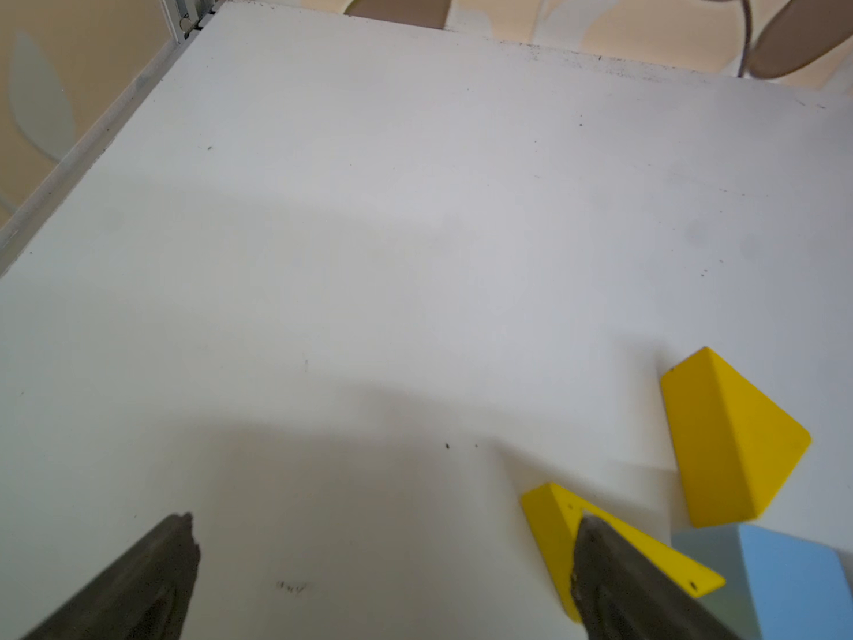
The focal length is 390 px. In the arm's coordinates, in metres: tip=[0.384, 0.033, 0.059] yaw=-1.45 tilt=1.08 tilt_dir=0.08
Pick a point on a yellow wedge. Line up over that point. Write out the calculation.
Yellow wedge: pixel (549, 524)
Spot straight below the gripper: (374, 555)
Gap right in the picture ~ 0.057 m
Gap up in the picture ~ 0.007 m
Picture right, in the arm's axes = (cos(yaw), sin(yaw)) = (cos(-1.45), sin(-1.45)) = (0.121, -0.993)
Picture up, in the arm's axes = (-sin(yaw), cos(yaw)) = (0.993, 0.121)
Move = gap right * picture right + gap up * picture up = 0.057 * (0.121, -0.993) + 0.007 * (0.993, 0.121) = (0.014, -0.056) m
Goal = tip + move = (0.384, 0.033) + (0.014, -0.056) = (0.398, -0.023) m
Distance to move = sqrt(0.014**2 + (-0.056)**2) = 0.058 m
Already lined up (within 0.02 m)? 0.058 >= 0.02, so no
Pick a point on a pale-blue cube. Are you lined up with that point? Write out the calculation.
Pale-blue cube: pixel (792, 582)
Spot straight below the gripper: (374, 555)
Gap right in the picture ~ 0.121 m
Gap up in the picture ~ -0.009 m
Picture right, in the arm's axes = (cos(yaw), sin(yaw)) = (cos(-1.45), sin(-1.45)) = (0.121, -0.993)
Picture up, in the arm's axes = (-sin(yaw), cos(yaw)) = (0.993, 0.121)
Move = gap right * picture right + gap up * picture up = 0.121 * (0.121, -0.993) + (-0.009) * (0.993, 0.121) = (0.006, -0.121) m
Goal = tip + move = (0.384, 0.033) + (0.006, -0.121) = (0.390, -0.088) m
Distance to move = sqrt(0.006**2 + (-0.121)**2) = 0.121 m
Lined up (within 0.02 m)? 0.121 >= 0.02, so no
